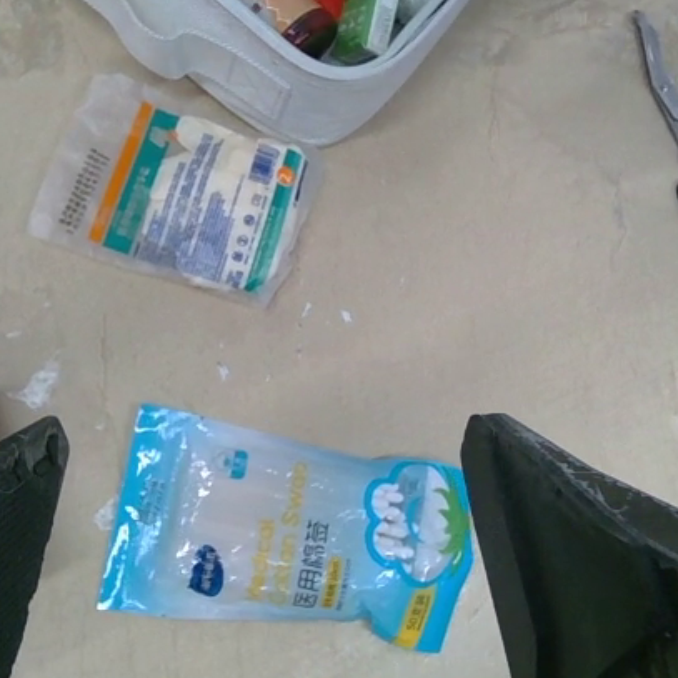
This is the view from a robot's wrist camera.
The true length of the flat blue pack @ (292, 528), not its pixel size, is 17.5 cm.
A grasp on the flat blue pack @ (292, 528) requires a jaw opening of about 8.1 cm.
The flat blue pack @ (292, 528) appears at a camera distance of 33.7 cm.
